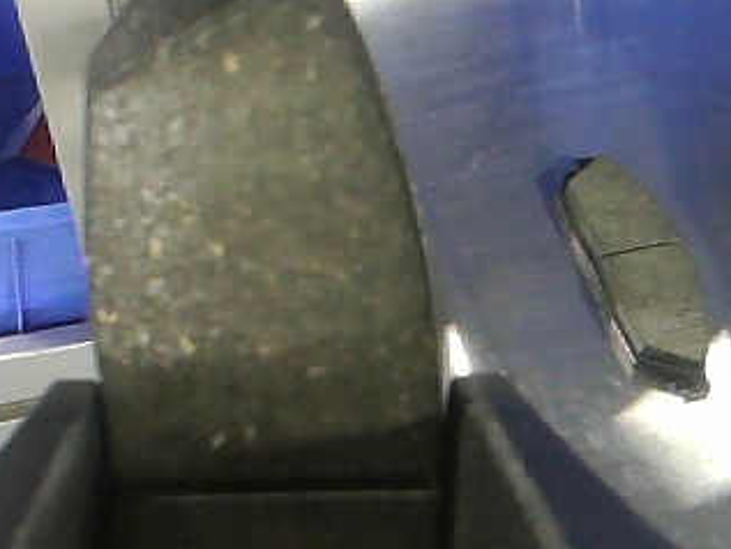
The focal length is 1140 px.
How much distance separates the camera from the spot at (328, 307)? Around 4.3 in.
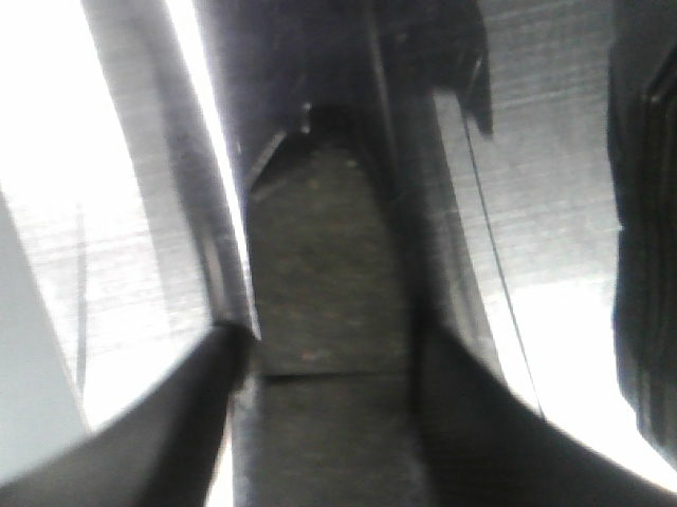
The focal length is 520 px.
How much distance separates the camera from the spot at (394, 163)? Around 4.5 in.
